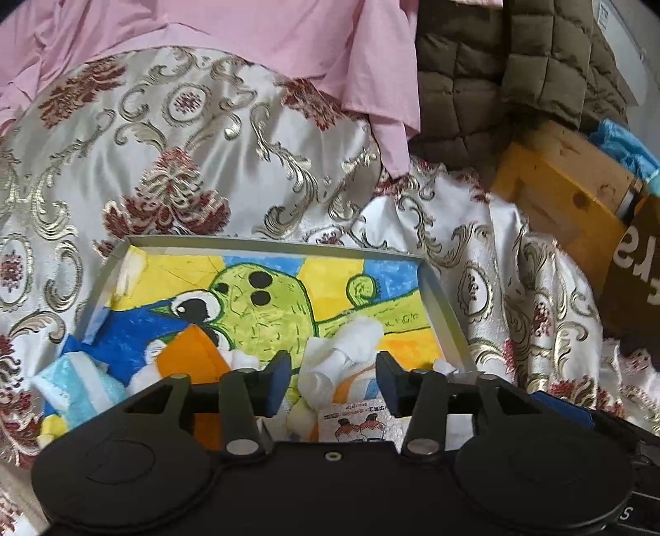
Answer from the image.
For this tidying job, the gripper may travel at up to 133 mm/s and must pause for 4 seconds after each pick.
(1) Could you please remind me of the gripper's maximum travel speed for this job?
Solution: 133 mm/s.
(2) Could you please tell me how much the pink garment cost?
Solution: I can't tell the price of the pink garment from a photo.
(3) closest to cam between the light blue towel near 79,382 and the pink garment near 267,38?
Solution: The light blue towel.
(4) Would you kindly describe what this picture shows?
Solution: A black gripper is in front of a grey-rimmed tray with a colourful cartoon drawing and crumpled tissues and packets in it, set against silvery patterned fabric with a pink garment, a brown quilted garment and boxes behind.
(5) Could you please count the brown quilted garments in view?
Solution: Just one.
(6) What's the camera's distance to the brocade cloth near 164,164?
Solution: Around 29.4 cm.
